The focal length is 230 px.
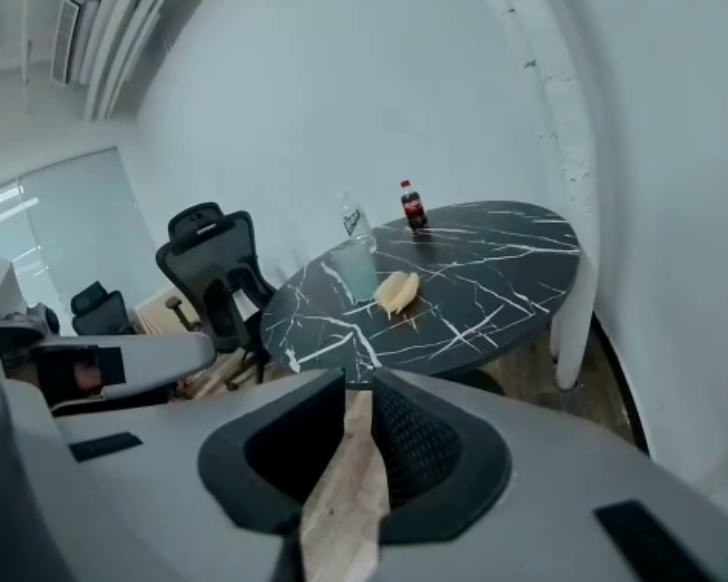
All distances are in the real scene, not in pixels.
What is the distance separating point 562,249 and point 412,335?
30.6cm

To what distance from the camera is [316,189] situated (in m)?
1.19

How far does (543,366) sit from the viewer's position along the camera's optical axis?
0.85 m

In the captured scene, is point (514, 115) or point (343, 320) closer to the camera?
point (343, 320)

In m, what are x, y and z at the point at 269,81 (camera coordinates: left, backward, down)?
(0.522, -0.914, -1.142)

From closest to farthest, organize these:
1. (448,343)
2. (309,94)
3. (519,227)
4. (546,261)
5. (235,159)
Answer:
(448,343) < (546,261) < (519,227) < (309,94) < (235,159)

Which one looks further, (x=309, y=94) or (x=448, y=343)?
(x=309, y=94)

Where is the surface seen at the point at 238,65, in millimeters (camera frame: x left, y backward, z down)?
(761, -901, -1338)

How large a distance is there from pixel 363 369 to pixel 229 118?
66.71 inches

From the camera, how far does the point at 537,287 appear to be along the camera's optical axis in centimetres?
29.7

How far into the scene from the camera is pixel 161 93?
1178 millimetres

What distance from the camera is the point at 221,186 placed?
1412 mm

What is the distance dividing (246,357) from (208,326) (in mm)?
638

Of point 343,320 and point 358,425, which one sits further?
point 358,425

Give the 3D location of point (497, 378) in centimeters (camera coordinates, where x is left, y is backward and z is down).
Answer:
(-56.6, -91.8, 38.7)

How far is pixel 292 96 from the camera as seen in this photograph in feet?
3.06

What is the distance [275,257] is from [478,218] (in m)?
1.41

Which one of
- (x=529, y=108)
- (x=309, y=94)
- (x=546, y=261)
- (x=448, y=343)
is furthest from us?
(x=309, y=94)

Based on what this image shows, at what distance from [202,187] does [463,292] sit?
1.98 m

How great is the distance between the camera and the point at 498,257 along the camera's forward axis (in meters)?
0.41

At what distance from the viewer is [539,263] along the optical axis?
33.7 cm

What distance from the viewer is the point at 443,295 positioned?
1.241 feet

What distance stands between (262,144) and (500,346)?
4.911 feet
